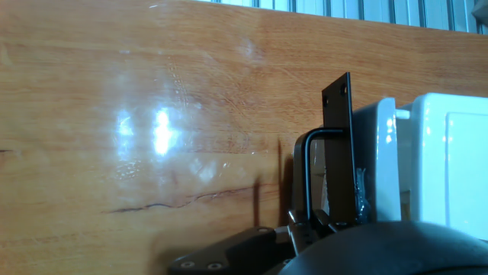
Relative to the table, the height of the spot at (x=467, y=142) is 0.203 m.
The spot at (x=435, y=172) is 0.201 m above the table.
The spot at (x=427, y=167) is 0.201 m above the table.
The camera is 0.360 m above the table.
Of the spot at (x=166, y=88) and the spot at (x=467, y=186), the spot at (x=166, y=88) is lower.
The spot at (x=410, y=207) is 0.192 m above the table.
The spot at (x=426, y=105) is 0.202 m above the table.
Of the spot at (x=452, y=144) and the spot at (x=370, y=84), the spot at (x=452, y=144) is higher.
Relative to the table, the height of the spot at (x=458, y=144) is 0.203 m.
